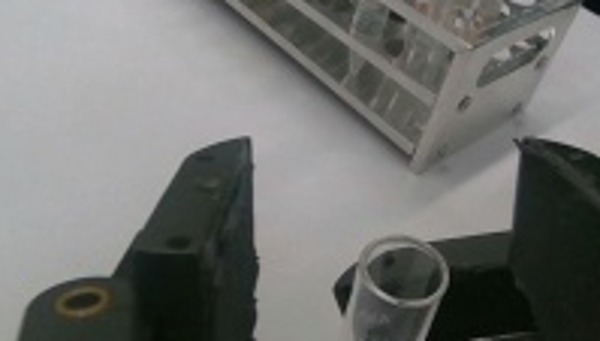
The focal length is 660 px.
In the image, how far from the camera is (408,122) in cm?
31.5

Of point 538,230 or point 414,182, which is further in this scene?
point 414,182

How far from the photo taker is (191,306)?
7.7 centimetres

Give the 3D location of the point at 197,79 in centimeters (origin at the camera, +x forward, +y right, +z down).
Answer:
(33.9, -5.2, -4.6)

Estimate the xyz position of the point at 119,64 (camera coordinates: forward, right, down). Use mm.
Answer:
(335, -91, -53)

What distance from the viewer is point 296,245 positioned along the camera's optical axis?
269 mm

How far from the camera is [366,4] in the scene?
312 mm

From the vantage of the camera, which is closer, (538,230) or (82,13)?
(538,230)

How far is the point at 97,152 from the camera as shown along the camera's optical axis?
28.8cm

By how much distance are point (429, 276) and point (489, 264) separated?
13mm

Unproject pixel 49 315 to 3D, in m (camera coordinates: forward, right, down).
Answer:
(0.072, -0.027, 0.016)

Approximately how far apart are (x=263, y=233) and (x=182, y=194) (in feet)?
0.600

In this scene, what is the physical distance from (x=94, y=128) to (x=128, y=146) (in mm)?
19

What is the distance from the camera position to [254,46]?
0.369m

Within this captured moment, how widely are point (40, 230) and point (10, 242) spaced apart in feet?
0.038

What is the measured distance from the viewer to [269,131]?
31.9cm

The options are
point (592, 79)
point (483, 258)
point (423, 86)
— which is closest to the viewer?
point (483, 258)

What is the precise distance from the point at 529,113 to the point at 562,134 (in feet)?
0.072

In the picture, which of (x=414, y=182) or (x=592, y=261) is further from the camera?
(x=414, y=182)

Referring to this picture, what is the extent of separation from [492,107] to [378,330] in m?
0.222

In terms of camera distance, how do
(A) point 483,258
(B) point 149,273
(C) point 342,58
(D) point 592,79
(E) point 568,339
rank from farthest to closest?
(D) point 592,79
(C) point 342,58
(A) point 483,258
(E) point 568,339
(B) point 149,273

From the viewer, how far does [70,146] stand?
28.8 cm

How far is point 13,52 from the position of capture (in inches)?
12.88
